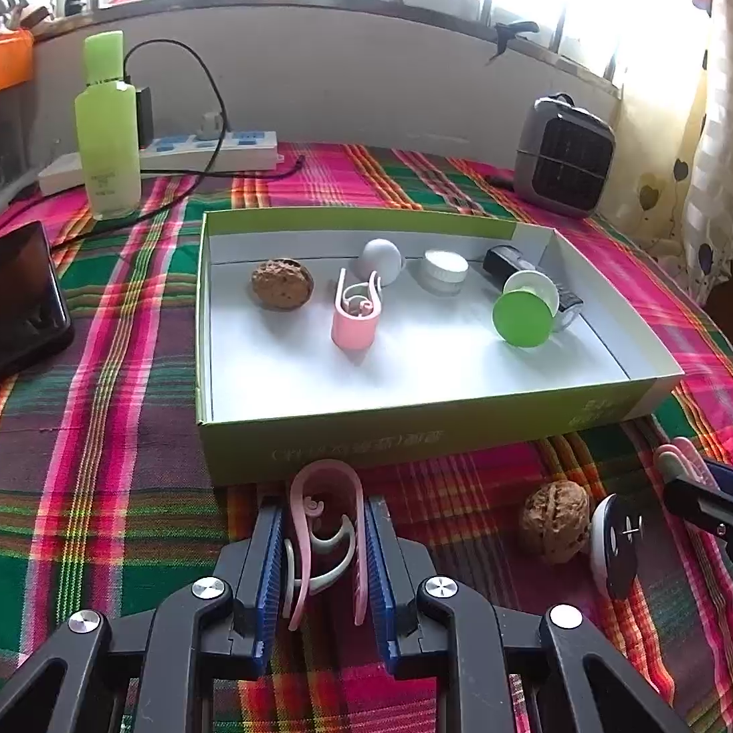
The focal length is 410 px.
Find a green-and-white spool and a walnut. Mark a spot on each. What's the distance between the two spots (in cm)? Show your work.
Green-and-white spool: pixel (526, 309), depth ≈ 18.8 cm
Walnut: pixel (281, 283), depth ≈ 18.6 cm
Gap in the image plane ≈ 12.3 cm
Depth gap = 18.8 - 18.6 = 0.2 cm
Total distance = √(gap in the image plane² + depth gap²) = √(12.3² + 0.2²) = 12.3 cm
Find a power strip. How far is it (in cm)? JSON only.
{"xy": [188, 156], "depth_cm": 32.6}
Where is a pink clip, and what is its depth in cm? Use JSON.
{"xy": [325, 524], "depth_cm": 12.6}
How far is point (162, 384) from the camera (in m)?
0.17
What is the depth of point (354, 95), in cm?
46.0
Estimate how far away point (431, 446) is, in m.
0.14
